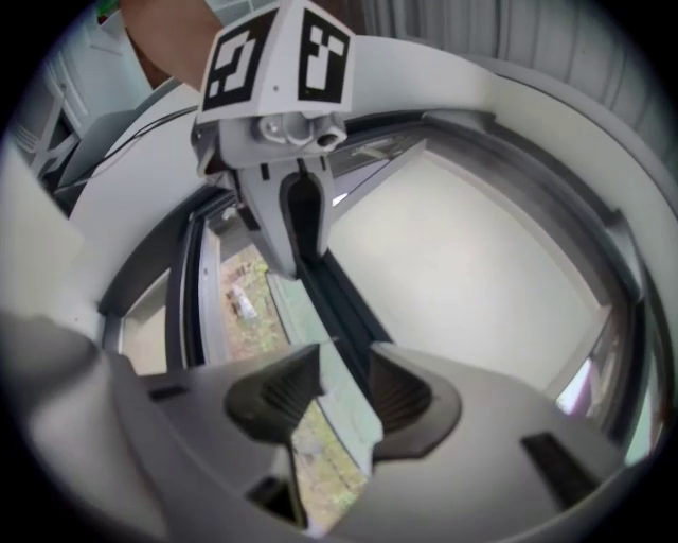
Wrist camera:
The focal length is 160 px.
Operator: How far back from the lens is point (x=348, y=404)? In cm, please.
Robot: approximately 34.2 cm
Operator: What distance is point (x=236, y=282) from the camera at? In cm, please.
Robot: approximately 184.8 cm
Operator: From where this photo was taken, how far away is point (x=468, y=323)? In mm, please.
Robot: approximately 298 mm
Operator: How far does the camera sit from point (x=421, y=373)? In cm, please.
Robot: approximately 6.0 cm
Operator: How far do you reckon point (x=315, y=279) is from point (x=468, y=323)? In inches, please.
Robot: approximately 14.4 in
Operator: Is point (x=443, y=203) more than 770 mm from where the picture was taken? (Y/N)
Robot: N
